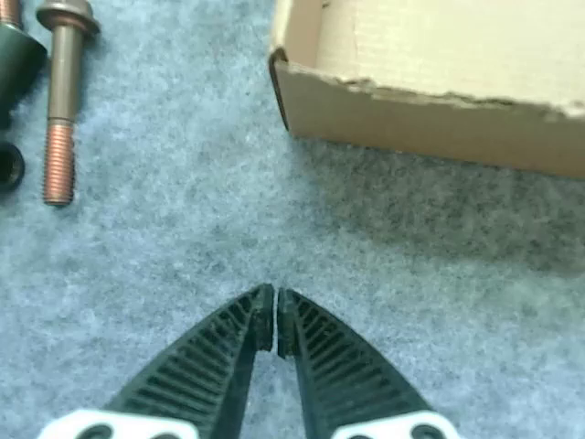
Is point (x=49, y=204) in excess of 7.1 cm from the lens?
Yes.
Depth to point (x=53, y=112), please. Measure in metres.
0.143 m.
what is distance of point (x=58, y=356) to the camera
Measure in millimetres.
139 mm.
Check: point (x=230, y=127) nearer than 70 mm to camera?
No.
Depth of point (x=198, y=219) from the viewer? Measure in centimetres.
14.4 cm.
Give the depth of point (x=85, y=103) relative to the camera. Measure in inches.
6.0 in.
